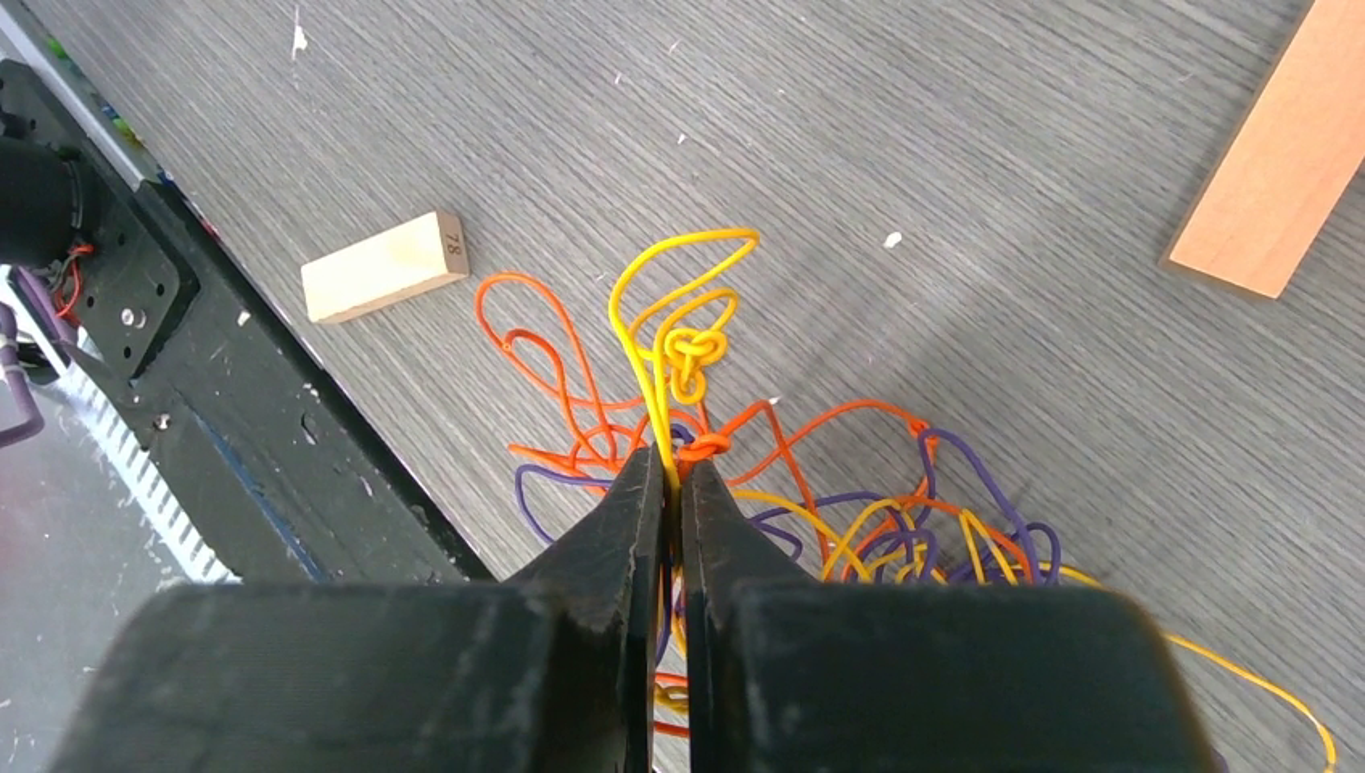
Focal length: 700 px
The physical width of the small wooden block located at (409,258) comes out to 3 cm.
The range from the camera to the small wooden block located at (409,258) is 27 cm.
